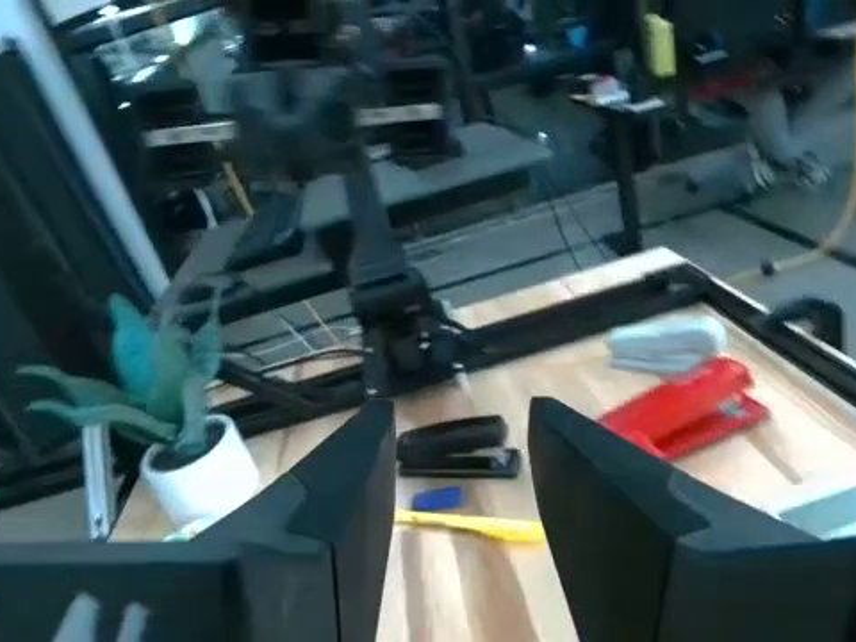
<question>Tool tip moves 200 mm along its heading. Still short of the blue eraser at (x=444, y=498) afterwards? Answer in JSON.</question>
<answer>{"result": true}</answer>
